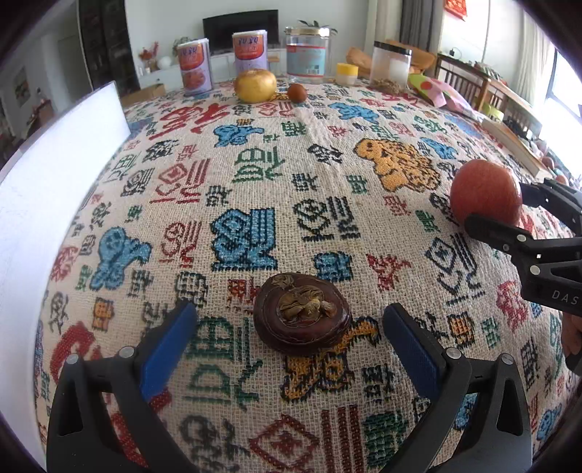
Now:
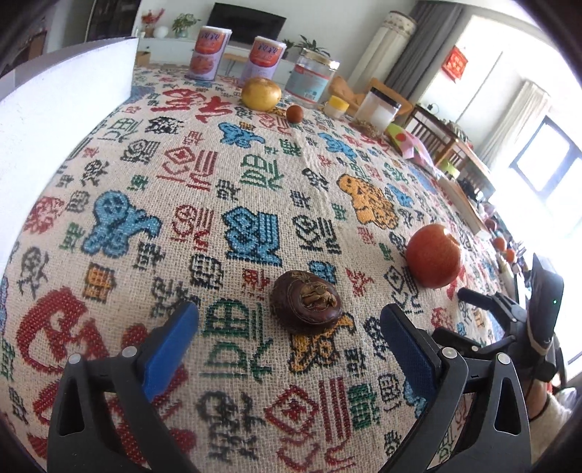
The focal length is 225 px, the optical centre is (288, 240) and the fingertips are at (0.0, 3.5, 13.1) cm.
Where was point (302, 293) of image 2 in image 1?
[280, 304]
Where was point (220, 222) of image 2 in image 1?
[207, 232]
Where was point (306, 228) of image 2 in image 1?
[312, 214]
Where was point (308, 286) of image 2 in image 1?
[290, 294]
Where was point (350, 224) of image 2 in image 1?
[374, 195]
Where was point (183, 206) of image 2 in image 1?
[172, 225]
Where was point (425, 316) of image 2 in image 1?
[487, 298]
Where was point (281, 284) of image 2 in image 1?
[262, 294]
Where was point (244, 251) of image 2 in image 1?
[232, 259]
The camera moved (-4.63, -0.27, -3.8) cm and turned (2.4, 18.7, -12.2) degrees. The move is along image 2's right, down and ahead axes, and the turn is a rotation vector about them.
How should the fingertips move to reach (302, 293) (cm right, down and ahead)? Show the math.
In image 1: (280, 304)
Lens distortion: small
Without the rotation = (280, 304) rotated by (-2.4, -18.7, 12.2) degrees = (186, 308)
Parallax in x = 186 − 302 = -116 px
Pixels from centre = 186 − 288 = -102 px
Depth = (focal length × move right − pixels from centre × move ahead) / parallax = (225 × (-4.63) − (-102) × (-3.8)) / (-116) = (-1041.75 − 387.6) / (-116) = -1429.35 / (-116) = 12.3 cm
Right of the camera = (x − centre x) × depth / focal length = (302 − 288) × 12.3 / 225 = 0.8 cm
Down from the camera = (y − centre y) × depth / focal length = (293 − 240) × 12.3 / 225 = 2.9 cm
Offset = (right, down, depth) − fingertips = (0.8, 2.9, 12.3) − (0.0, 3.5, 13.1) = (0.8, -0.6, -0.8) cm
Between the fingers? yes
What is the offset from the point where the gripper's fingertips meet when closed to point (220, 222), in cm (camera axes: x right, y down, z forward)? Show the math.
In image 1: (207, 232)
Lens distortion: small
Without the rotation = (207, 232) rotated by (-2.4, -18.7, 12.2) degrees = (114, 212)
Parallax in x = 114 − 220 = -106 px
Pixels from centre = 114 − 288 = -174 px
Depth = (focal length × move right − pixels from centre × move ahead) / parallax = (225 × (-4.63) − (-174) × (-3.8)) / (-106) = (-1041.75 − 661.2) / (-106) = -1702.95 / (-106) = 16.1 cm
Right of the camera ≈ -5.0 cm
Down from the camera ≈ -1.3 cm
Offset = (right, down, depth) − fingertips = (-5.0, -1.3, 16.1) − (0.0, 3.5, 13.1) = (-5.0, -4.8, 3.0) cm
Between the fingers? no
